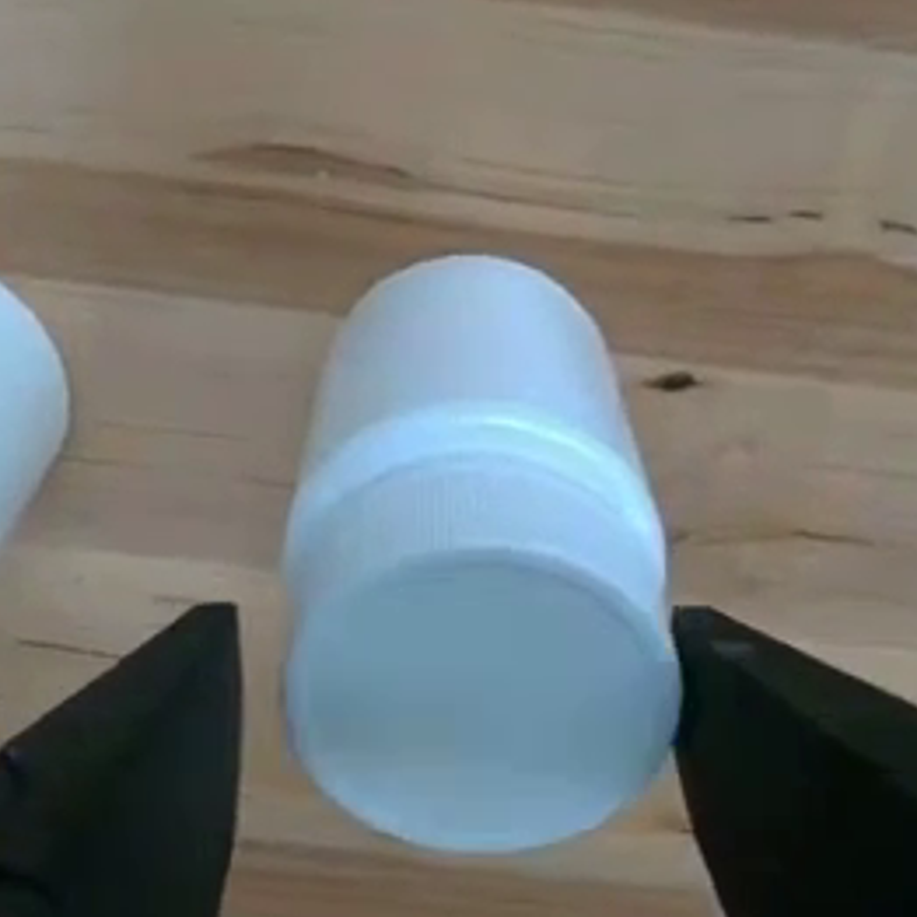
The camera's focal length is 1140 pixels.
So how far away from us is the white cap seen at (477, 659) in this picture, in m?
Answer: 0.097 meters
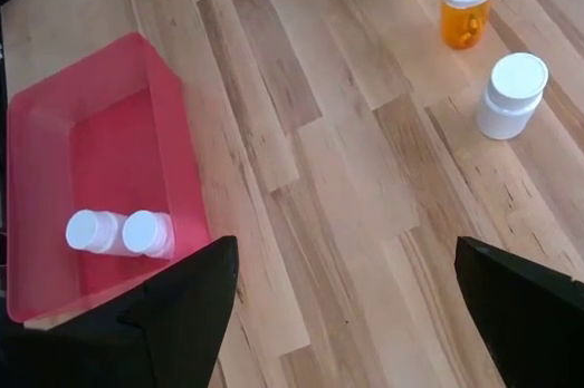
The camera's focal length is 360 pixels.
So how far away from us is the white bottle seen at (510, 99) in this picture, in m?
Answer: 0.248 meters
